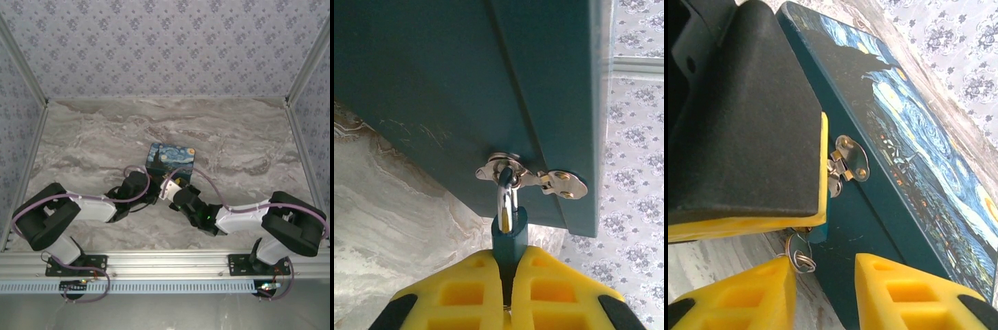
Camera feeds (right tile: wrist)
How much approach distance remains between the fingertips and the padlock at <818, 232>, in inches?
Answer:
0.5
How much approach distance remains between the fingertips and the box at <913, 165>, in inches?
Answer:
2.3
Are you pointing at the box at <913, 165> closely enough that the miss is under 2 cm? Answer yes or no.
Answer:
No.
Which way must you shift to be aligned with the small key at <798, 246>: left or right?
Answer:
left
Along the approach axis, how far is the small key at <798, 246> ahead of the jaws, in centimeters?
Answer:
0.6
